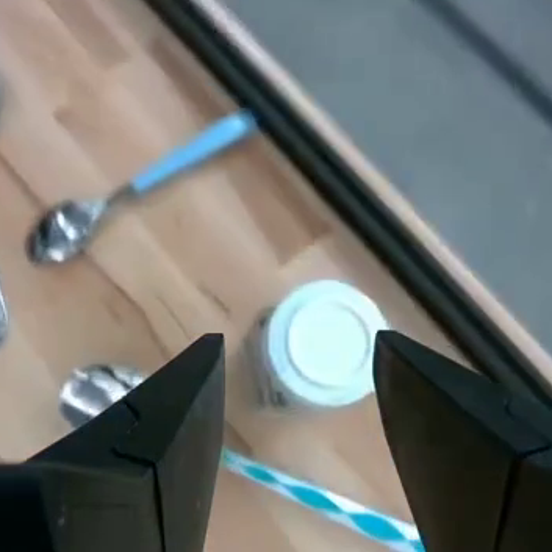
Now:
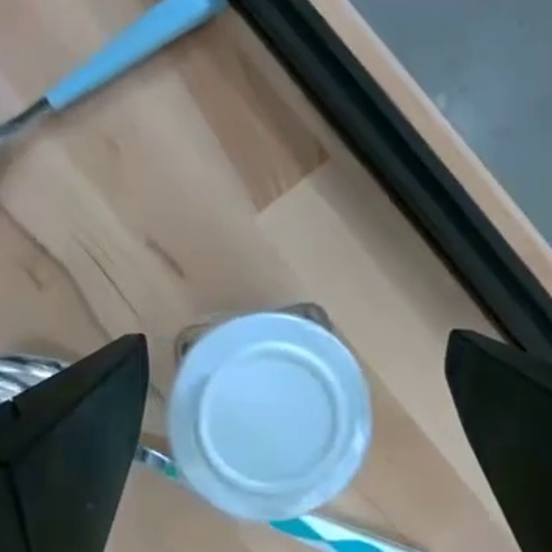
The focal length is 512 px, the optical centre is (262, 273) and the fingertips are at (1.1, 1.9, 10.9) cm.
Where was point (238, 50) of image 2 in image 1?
[267, 158]
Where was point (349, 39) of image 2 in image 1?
[341, 152]
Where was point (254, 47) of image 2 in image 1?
[276, 156]
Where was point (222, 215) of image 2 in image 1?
[256, 268]
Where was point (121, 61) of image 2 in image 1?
[183, 163]
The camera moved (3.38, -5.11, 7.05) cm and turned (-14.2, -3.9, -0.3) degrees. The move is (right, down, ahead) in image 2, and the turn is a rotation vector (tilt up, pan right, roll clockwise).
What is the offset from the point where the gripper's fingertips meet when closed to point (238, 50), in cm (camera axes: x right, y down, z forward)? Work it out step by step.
Match in image 1: (267, 158)
Lens distortion: small
Without the rotation = (267, 158) rotated by (14.2, 3.9, 0.3) degrees = (305, 13)
Parallax in x = 305 - 238 = 67 px
Pixels from centre = 305 - 262 = 43 px
Depth = (focal length * move right - pixels from centre * move ahead) / parallax = (512 * 3.38 - 43 * 7.05) / 67 = (1730.56 - 303.15) / 67 = 1427.41 / 67 = 21.3 cm
Right of the camera = (x - centre x) * depth / focal length = (238 - 262) * 21.3 / 512 = -1.0 cm
Down from the camera = (y - centre y) * depth / focal length = (50 - 273) * 21.3 / 512 = -9.3 cm
From the fingertips = (right, down, depth) - fingertips = (-1.0, -9.3, 21.3) - (1.1, 1.9, 10.9) = (-2.1, -11.2, 10.4) cm
Between the fingers? no
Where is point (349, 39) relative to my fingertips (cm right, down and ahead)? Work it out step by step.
Match in image 1: (341, 152)
Lens distortion: small
Without the rotation = (341, 152) rotated by (14.2, 3.9, 0.3) degrees = (388, 4)
Parallax in x = 388 - 349 = 39 px
Pixels from centre = 388 - 262 = 126 px
Depth = (focal length * move right - pixels from centre * move ahead) / parallax = (512 * 3.38 - 126 * 7.05) / 39 = (1730.56 - 888.3) / 39 = 842.26 / 39 = 21.6 cm
Right of the camera = (x - centre x) * depth / focal length = (349 - 262) * 21.6 / 512 = 3.7 cm
Down from the camera = (y - centre y) * depth / focal length = (39 - 273) * 21.6 / 512 = -9.9 cm
From the fingertips = (right, down, depth) - fingertips = (3.7, -9.9, 21.6) - (1.1, 1.9, 10.9) = (2.6, -11.8, 10.7) cm
Between the fingers? no
